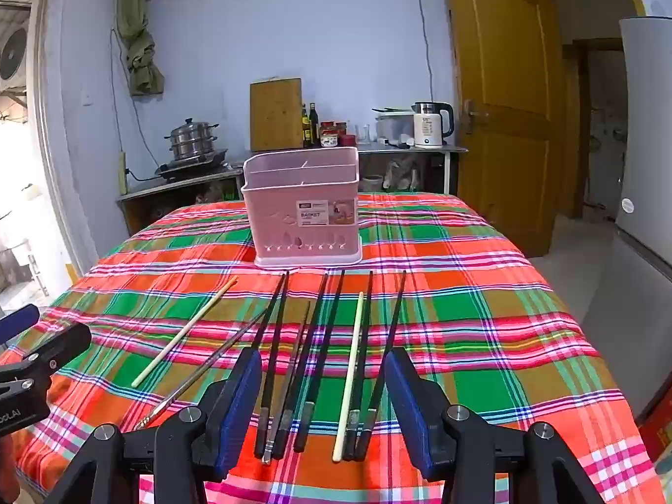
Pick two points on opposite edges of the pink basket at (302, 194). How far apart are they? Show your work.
Physical span ≈ 13.7 cm
Edges: (247, 210), (357, 206)
Span in the image = √((357 - 247)² + (210 - 206)²) = 110 px
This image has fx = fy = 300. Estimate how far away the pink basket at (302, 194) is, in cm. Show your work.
Distance from the camera = focal length × physical span / span in the image = 300 × 13.7 / 110 = 37.4 cm
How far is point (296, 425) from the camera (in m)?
0.195
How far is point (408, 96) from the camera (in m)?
1.547
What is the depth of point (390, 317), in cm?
28.7
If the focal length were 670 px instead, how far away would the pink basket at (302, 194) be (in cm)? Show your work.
Distance from the camera = focal length × physical span / span in the image = 670 × 13.7 / 110 = 83.4 cm
